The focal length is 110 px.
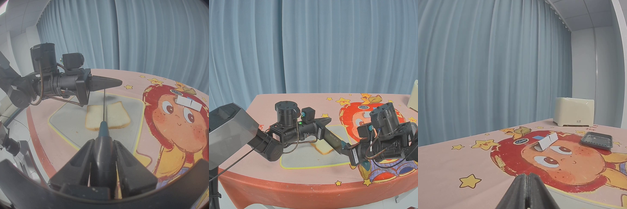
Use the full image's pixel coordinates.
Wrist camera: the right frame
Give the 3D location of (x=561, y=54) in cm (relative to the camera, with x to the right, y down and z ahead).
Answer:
(81.6, -106.4, 217.8)

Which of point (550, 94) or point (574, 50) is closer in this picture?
point (550, 94)

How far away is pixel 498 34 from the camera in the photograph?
958 mm

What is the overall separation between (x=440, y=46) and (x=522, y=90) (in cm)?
88.2

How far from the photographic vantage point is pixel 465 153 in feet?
0.788

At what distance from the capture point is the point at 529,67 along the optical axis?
52.20 inches

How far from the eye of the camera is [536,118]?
4.955 ft

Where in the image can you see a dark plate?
[597,140]

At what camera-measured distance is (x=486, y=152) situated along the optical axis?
0.844 ft

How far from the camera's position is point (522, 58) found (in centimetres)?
121.8

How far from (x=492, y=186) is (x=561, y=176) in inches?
4.82

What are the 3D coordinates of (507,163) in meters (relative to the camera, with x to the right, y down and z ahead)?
(-0.032, 0.123, 0.212)

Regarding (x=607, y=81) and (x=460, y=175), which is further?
(x=607, y=81)

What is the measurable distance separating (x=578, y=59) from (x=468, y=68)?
9.226 ft

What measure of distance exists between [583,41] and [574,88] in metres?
1.329

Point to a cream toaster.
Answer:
(574, 111)

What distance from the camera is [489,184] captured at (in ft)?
0.472

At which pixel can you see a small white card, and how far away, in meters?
(545, 142), 0.294 meters

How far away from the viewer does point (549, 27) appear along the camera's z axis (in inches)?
67.69

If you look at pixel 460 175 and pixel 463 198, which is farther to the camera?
pixel 460 175
